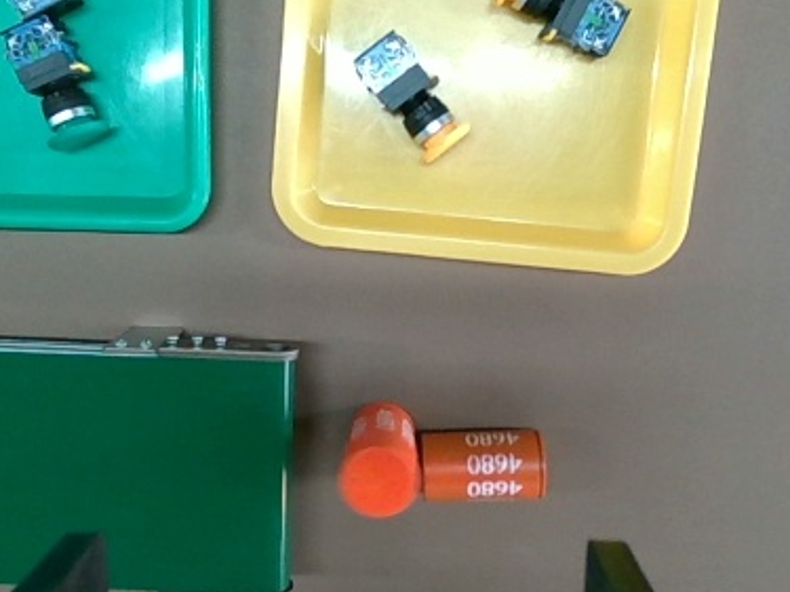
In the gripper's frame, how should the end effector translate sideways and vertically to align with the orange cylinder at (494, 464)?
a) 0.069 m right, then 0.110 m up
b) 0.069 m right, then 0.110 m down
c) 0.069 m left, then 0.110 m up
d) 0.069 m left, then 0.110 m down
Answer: b
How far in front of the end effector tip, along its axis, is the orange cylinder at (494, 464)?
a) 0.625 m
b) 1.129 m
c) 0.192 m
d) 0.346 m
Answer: d
